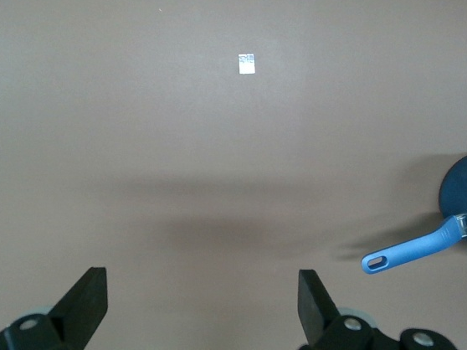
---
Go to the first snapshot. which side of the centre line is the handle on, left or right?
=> right
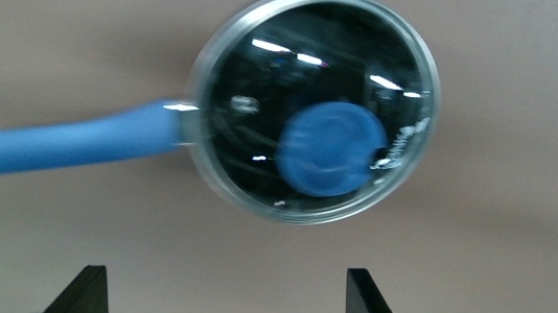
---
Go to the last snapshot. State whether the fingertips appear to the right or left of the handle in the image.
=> right
